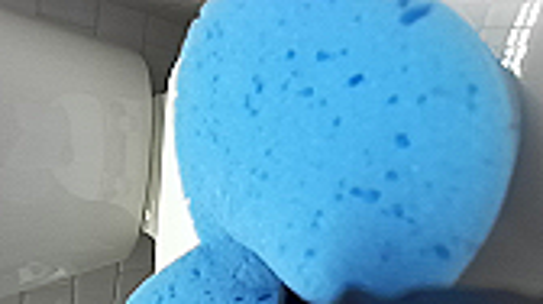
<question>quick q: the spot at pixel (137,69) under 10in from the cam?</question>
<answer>no</answer>
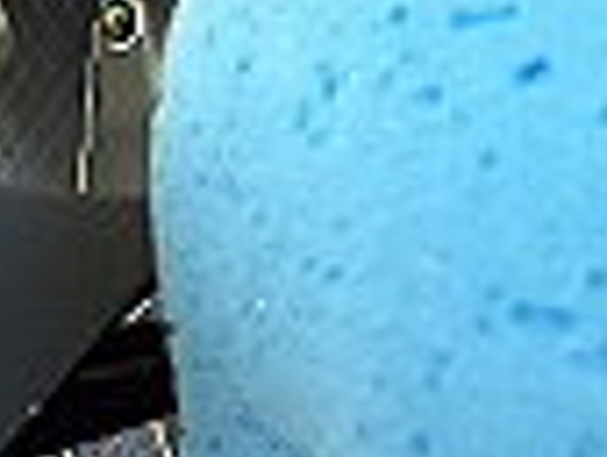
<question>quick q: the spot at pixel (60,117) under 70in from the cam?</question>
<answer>yes</answer>
